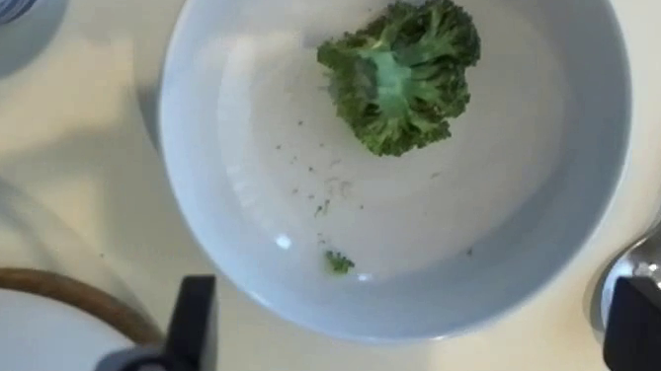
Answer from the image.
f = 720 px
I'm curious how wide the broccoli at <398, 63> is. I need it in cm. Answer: 6.6cm
